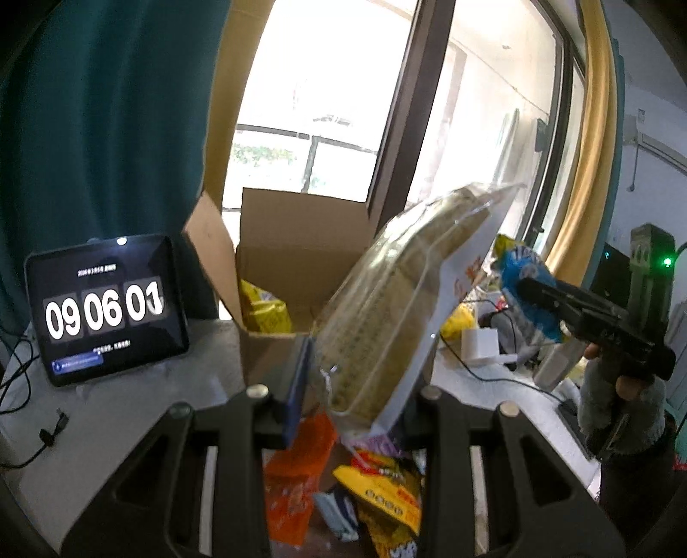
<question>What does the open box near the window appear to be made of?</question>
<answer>Brown cardboard</answer>
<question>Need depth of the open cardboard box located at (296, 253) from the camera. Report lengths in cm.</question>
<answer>48.3</answer>
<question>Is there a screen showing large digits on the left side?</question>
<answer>Yes, a dark screen on the left shows large white digits.</answer>
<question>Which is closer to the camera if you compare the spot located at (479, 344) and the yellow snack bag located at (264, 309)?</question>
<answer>yellow snack bag</answer>
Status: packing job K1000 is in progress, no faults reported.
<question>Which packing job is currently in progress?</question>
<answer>Job K1000</answer>
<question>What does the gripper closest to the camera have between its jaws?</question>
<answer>It is holding a clear plastic packet with tan, cracker-like food inside.</answer>
